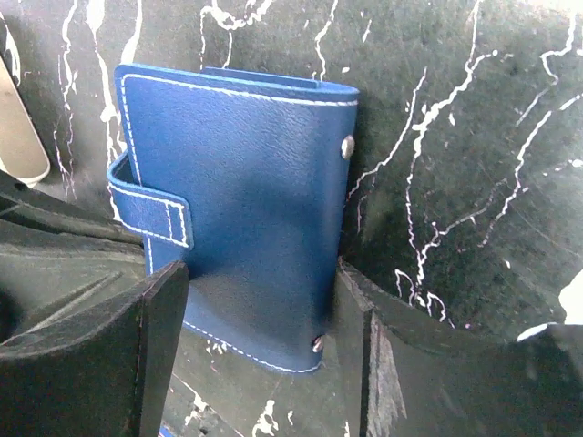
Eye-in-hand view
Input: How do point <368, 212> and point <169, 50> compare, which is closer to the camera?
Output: Point <368, 212> is the nearer one.
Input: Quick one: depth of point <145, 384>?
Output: That's 3.8 inches.
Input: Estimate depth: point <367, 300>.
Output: 3.9 inches, roughly.
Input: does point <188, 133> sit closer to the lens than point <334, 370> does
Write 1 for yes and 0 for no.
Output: 1
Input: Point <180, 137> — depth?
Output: Close to 4.7 inches.
